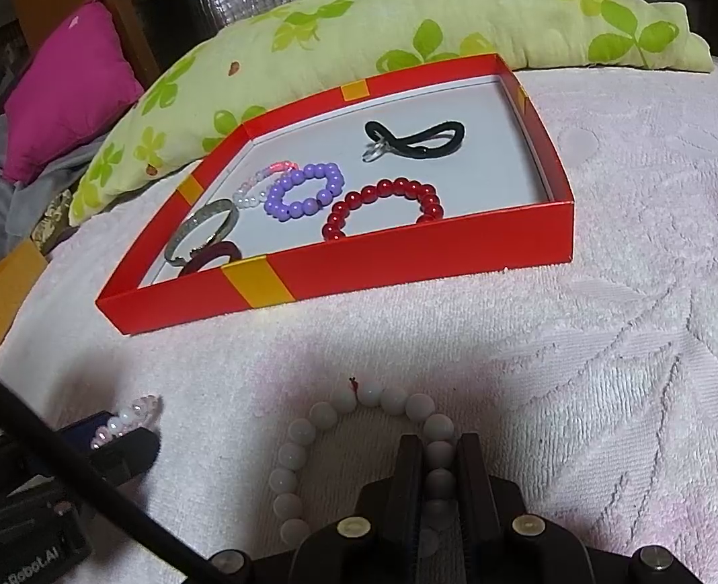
Q: How far is the spot at pixel (367, 225) from where the picture was taken? I need it in centimetres. Just the number.
A: 21.4
Q: How far does the spot at pixel (450, 272) lie from the point of view of this shot? I need it in centimetres. Just the number.
A: 16.9
Q: For this image, determine the depth of the spot at pixel (552, 286). I need it in centimetres. Just the number.
A: 14.9
